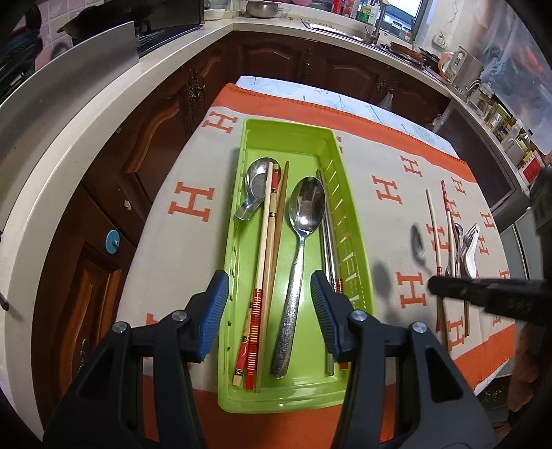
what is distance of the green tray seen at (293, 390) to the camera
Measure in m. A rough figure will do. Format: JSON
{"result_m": 0.13}

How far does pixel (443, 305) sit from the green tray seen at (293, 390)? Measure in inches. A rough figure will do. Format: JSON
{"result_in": 9}

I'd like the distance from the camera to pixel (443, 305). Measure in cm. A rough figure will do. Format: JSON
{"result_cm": 19}

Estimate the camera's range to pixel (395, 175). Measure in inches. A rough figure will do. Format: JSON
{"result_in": 12}

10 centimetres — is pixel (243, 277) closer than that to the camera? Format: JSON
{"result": false}

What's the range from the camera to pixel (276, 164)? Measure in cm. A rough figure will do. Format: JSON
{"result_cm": 25}

